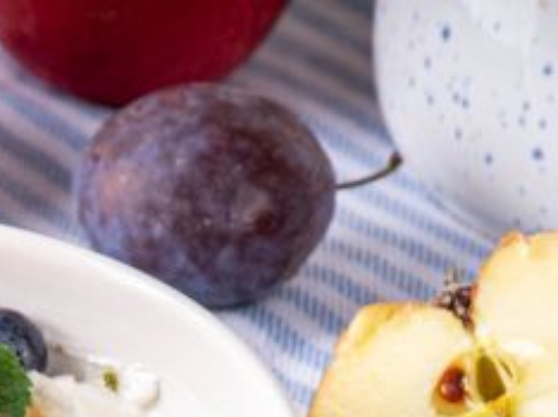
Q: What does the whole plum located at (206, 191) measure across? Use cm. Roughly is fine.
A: I'd say 4 centimeters.
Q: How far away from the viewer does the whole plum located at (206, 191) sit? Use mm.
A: Depth: 587 millimeters.
